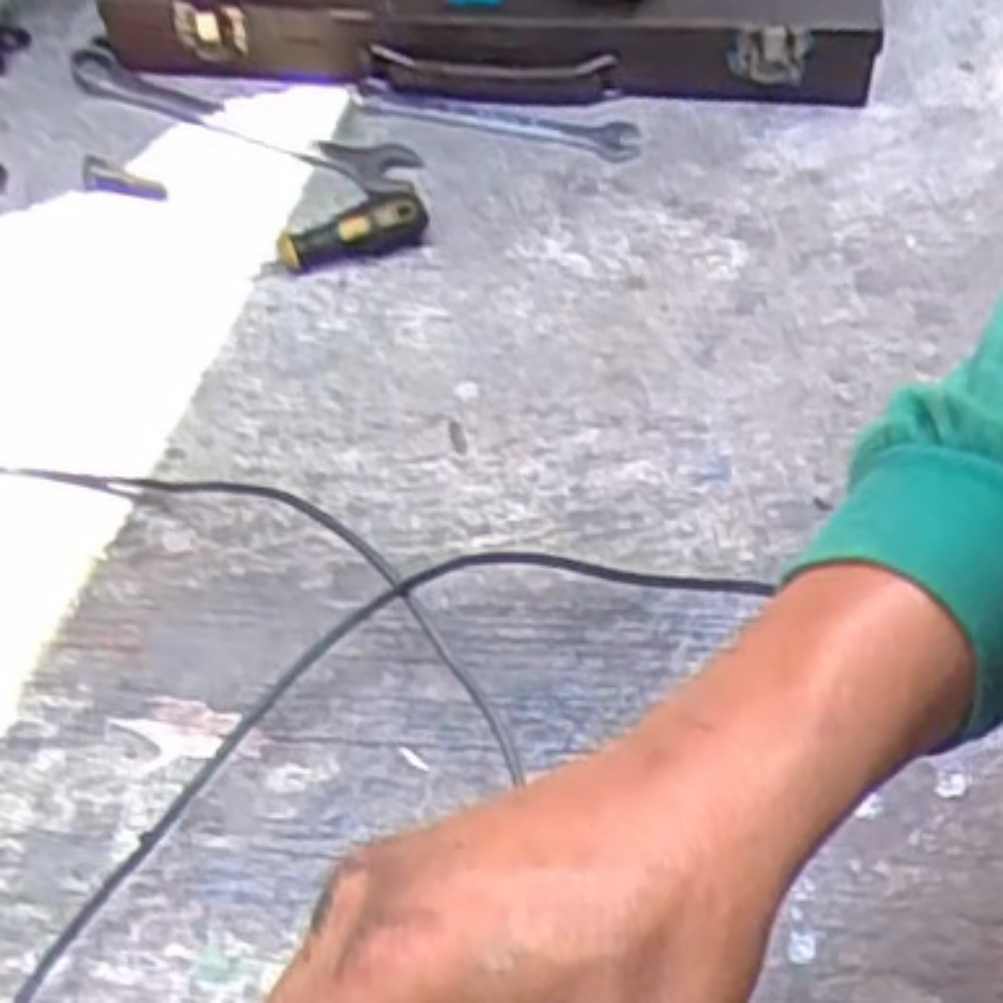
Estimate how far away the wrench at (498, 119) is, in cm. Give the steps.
Edge pixels: (356, 104), (641, 144)
Physical span across the line of sight ≈ 16.1 cm
Span in the image = √((641 − 356)² + (144 − 104)²) = 288 px
Focal length ≈ 1460 px
Depth = focal length × physical span / span in the image = 1460 × 16.1 / 288 = 81.6 cm
